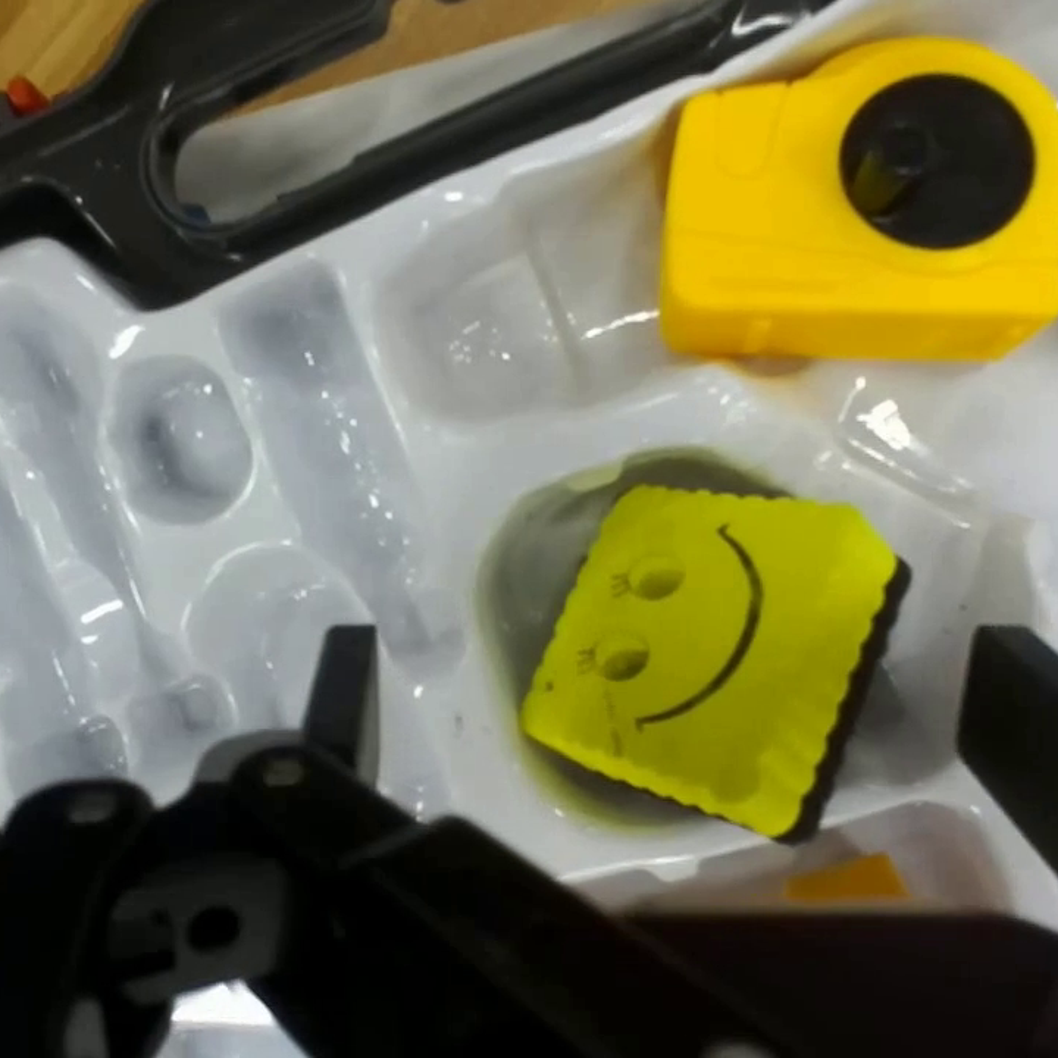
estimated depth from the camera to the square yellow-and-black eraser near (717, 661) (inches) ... 6.7
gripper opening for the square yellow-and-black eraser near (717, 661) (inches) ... 1.9
